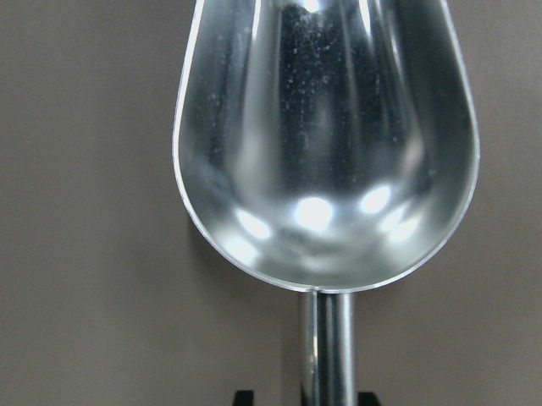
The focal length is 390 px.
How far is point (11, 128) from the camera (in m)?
0.169
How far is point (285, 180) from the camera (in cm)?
15.5
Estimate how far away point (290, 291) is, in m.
0.172
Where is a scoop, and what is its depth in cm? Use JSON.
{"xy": [326, 150], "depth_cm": 15.7}
